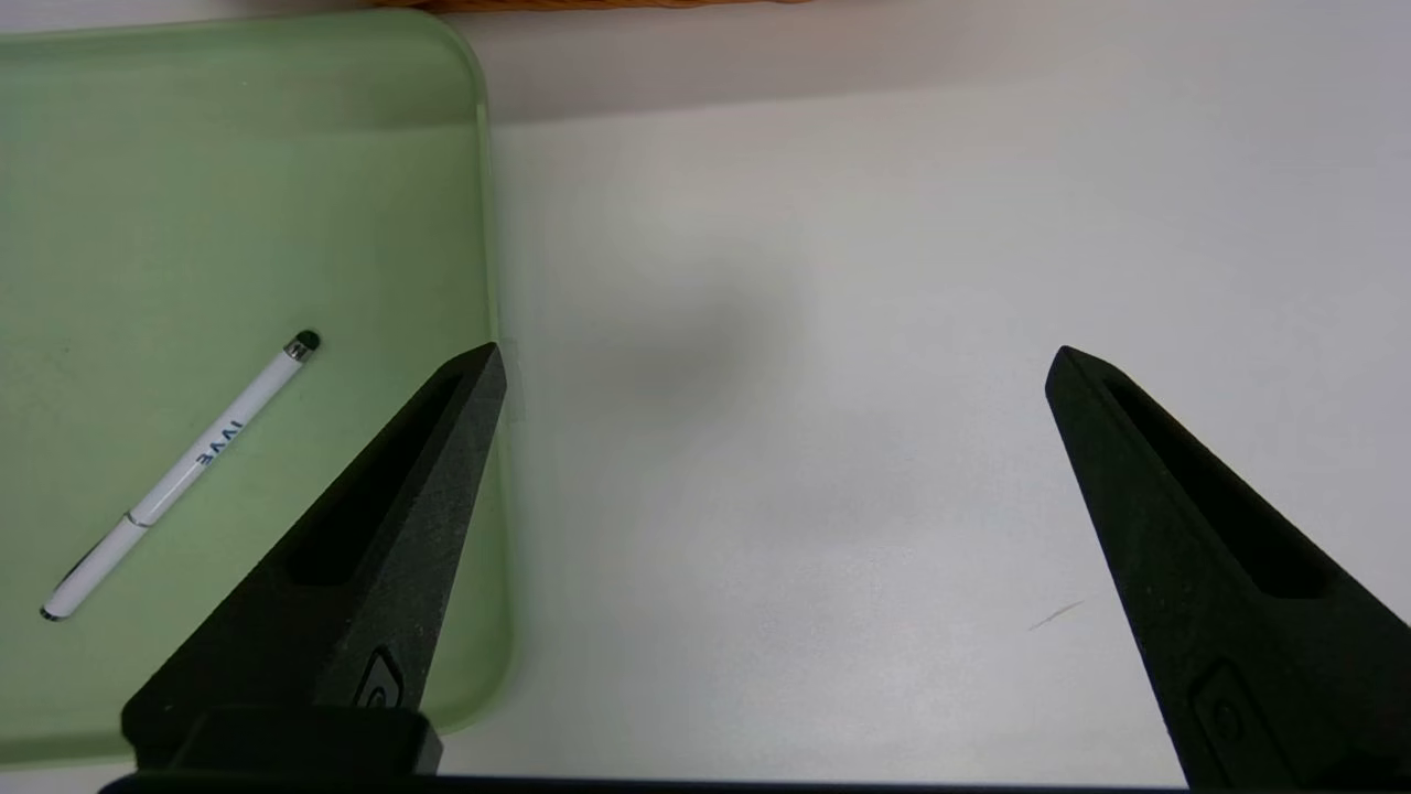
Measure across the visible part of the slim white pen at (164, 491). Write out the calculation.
Real span ≈ 14.1 cm
Edges: (46, 619), (313, 332)
Span in pixels = √((313 − 46)² + (619 − 332)²) = 392 px
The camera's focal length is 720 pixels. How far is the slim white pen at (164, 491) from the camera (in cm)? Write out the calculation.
Distance = focal length × real span / span in pixels = 720 × 14.1 / 392 = 25.9 cm
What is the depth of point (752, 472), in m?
0.27
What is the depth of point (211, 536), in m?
0.27
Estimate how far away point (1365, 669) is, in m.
0.06
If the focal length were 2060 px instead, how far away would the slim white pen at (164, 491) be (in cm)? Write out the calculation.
Distance = focal length × real span / span in pixels = 2060 × 14.1 / 392 = 74.1 cm
